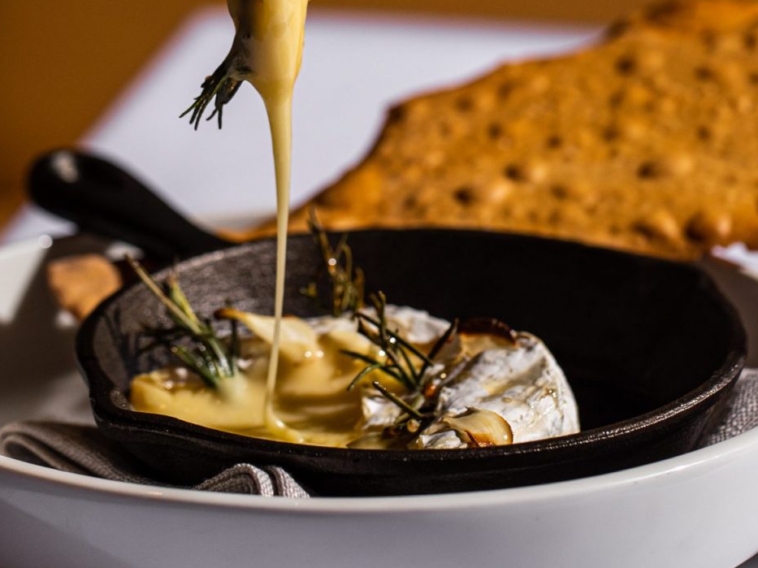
depth at the rosemary sprig near (400, 366): 0.454 m
the black cast iron skillet near (527, 283) z distance from camera: 0.530 m
the cheese string near (283, 232) depth: 0.461 m
the cracker near (616, 140) depth: 0.589 m
